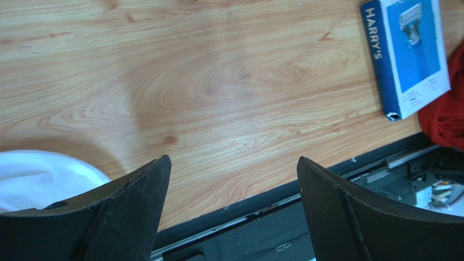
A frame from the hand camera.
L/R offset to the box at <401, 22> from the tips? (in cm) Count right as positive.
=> 24
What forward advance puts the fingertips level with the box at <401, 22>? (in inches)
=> 10
